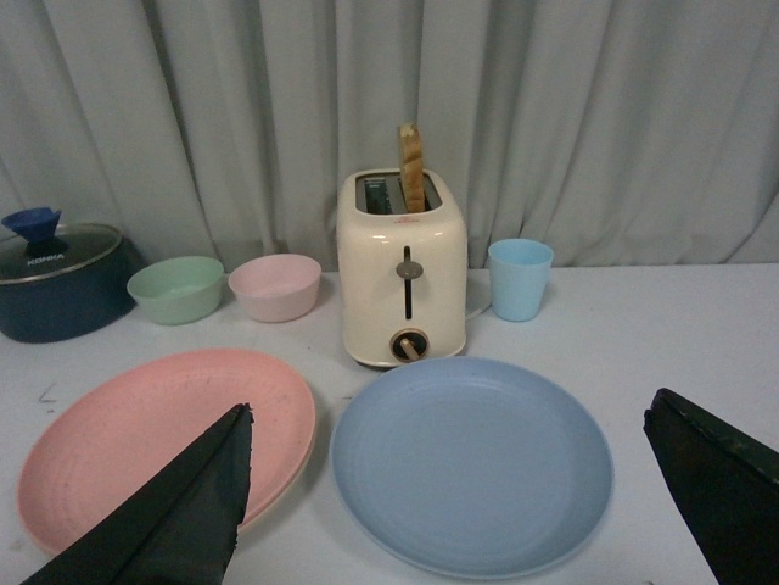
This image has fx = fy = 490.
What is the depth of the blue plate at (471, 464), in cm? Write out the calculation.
Actual span ≈ 21.8 cm
Edges: (349, 406), (594, 528)
Span in pixels = √((594 - 349)² + (528 - 406)²) = 274 px
Depth = focal length · actual span / span in pixels = 490 · 21.8 / 274 = 39.0 cm
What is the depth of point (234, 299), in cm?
67.3
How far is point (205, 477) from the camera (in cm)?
7.7
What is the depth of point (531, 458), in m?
0.410
